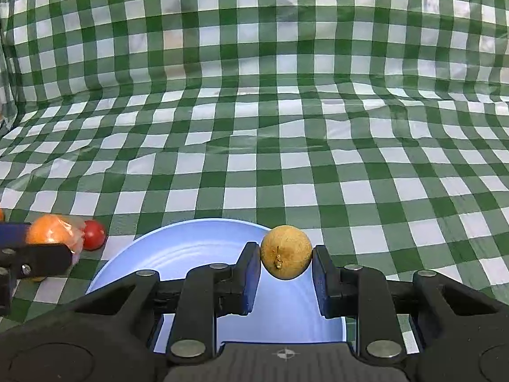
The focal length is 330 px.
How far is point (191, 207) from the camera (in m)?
0.332
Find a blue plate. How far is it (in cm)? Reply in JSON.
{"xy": [285, 314], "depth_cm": 24.1}
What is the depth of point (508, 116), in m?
0.483
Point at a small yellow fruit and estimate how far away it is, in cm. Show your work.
Location: (285, 248)
Edges: (267, 233), (304, 270)
Apparent size = sqrt((304 - 267)^2 + (270 - 233)^2) = 52 px
True size ≈ 2.3 cm
Depth = focal length * true size / apparent size = 330 * 2.3 / 52 = 14.6 cm
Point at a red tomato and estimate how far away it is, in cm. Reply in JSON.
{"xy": [95, 233], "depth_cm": 28.6}
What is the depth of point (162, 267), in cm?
26.6
